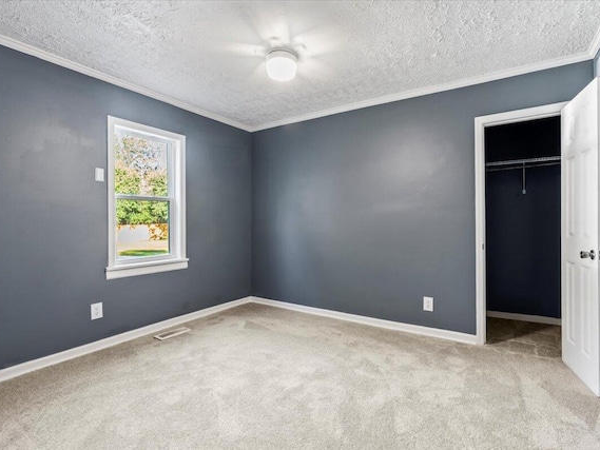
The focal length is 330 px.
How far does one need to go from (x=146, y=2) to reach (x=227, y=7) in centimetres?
49

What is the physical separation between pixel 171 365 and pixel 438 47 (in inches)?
129

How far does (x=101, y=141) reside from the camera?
310 cm

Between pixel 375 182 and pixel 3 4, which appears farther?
pixel 375 182

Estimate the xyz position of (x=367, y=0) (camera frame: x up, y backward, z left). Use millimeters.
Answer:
(1378, -2046, -416)

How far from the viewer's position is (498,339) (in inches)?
125

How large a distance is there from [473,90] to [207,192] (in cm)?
310

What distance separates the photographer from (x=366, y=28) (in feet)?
7.71

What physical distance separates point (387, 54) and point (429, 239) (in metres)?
1.79

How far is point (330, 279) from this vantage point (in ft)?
13.3

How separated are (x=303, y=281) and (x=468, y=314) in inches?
76.4

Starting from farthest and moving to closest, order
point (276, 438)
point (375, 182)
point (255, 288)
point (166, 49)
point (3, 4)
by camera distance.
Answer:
point (255, 288) → point (375, 182) → point (166, 49) → point (3, 4) → point (276, 438)

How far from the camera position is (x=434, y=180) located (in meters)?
3.36

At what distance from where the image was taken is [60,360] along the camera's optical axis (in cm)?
280

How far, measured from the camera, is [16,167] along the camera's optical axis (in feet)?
8.48

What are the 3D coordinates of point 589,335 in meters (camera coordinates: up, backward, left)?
(-0.76, -2.24, -1.98)

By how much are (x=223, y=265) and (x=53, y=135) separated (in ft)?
7.44

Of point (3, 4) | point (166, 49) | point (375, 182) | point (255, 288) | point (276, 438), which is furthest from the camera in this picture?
point (255, 288)

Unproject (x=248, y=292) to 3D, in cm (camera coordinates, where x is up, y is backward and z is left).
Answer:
(-96, -477, 73)

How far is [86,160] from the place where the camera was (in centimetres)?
300

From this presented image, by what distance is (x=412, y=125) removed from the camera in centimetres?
348

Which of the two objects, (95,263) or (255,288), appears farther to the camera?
(255,288)

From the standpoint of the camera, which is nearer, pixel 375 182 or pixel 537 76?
pixel 537 76
